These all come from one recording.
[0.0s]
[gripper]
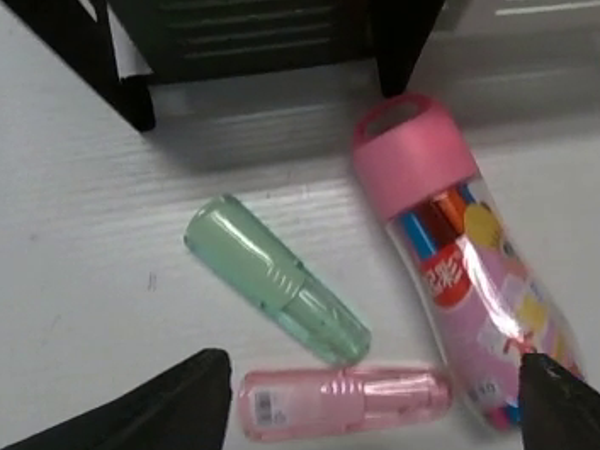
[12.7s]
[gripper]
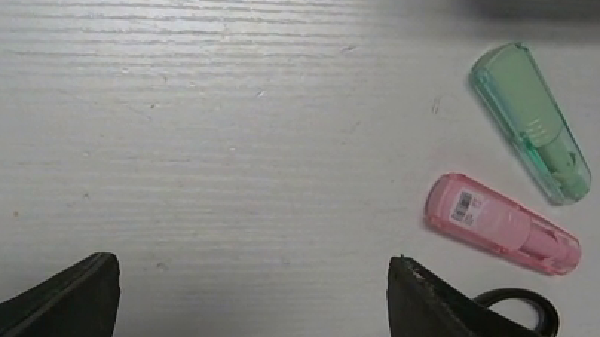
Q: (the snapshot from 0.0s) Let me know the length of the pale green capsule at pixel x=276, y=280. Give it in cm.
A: 8.5 centimetres
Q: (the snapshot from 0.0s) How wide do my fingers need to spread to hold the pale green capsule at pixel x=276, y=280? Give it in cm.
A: 2.5 centimetres
